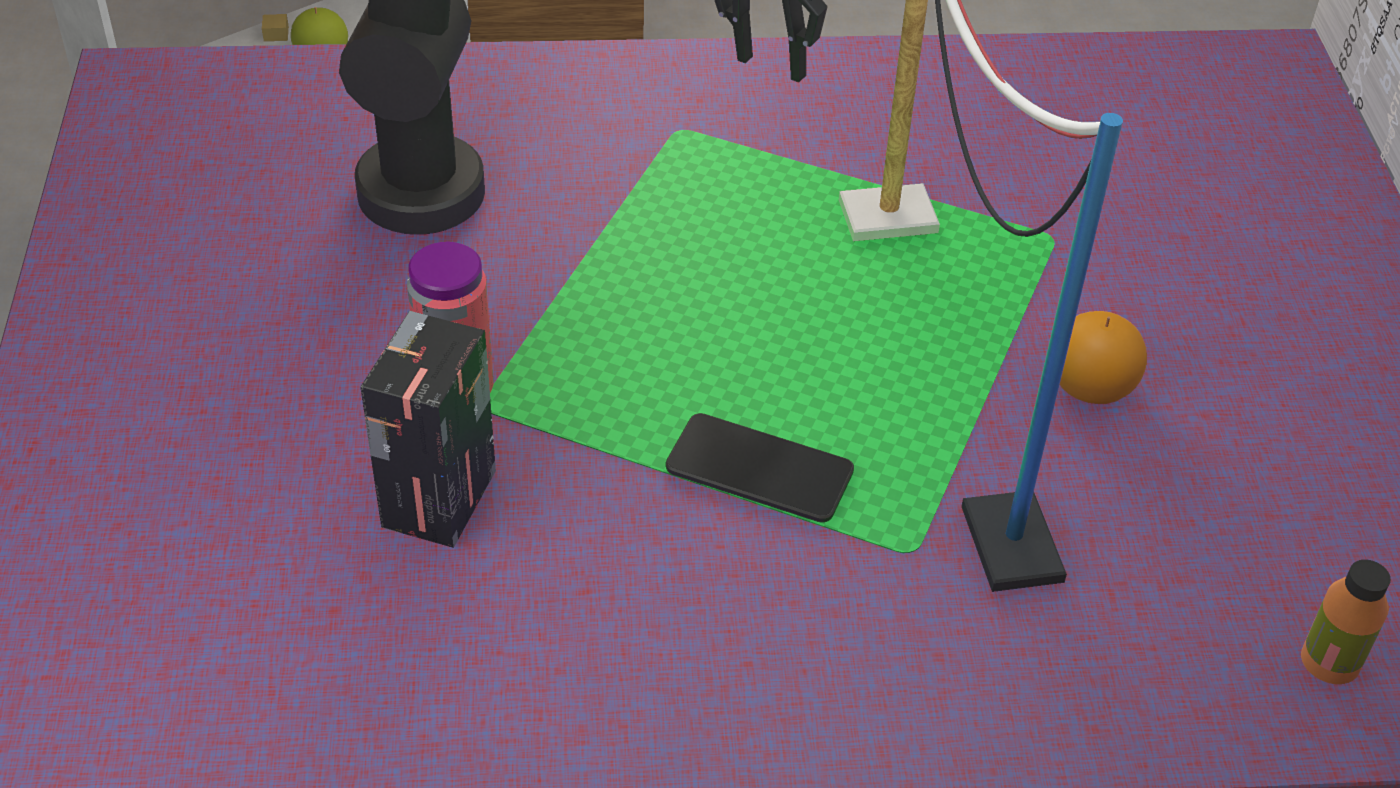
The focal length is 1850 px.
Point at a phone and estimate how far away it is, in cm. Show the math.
Pixel: (760, 467)
Opposite edges: (677, 440), (843, 493)
Apparent size = sqrt((843 - 677)^2 + (493 - 440)^2) = 174 px
True size ≈ 15.1 cm
Depth = focal length * true size / apparent size = 1850 * 15.1 / 174 = 160.5 cm
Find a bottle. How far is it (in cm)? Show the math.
Pixel: (1347, 623)
Opposite edges: (1320, 607), (1377, 635)
Apparent size = sqrt((1377 - 1320)^2 + (635 - 607)^2) = 64 px
True size ≈ 4.5 cm
Depth = focal length * true size / apparent size = 1850 * 4.5 / 64 = 130.1 cm
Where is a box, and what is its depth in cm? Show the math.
Pixel: (430, 427)
Opposite edges: (419, 313), (436, 542)
Apparent size = sqrt((436 - 419)^2 + (542 - 313)^2) = 230 px
True size ≈ 19.1 cm
Depth = focal length * true size / apparent size = 1850 * 19.1 / 230 = 153.6 cm
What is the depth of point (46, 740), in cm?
137.4
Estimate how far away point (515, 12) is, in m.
2.869
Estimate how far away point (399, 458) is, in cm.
145.1
